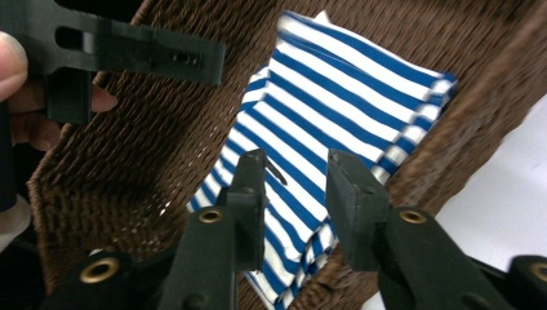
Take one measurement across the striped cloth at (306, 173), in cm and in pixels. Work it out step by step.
Physical size ≈ 20.7 cm
Edges: (252, 283), (372, 43)
Size in the image = √((372 − 252)² + (283 − 43)²) = 268 px
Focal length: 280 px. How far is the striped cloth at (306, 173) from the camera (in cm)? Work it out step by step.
Depth = focal length × physical size / size in the image = 280 × 20.7 / 268 = 21.6 cm
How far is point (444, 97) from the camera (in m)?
0.19
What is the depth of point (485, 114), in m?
0.10
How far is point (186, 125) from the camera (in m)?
0.33
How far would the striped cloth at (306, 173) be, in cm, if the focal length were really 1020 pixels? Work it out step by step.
Depth = focal length × physical size / size in the image = 1020 × 20.7 / 268 = 78.8 cm
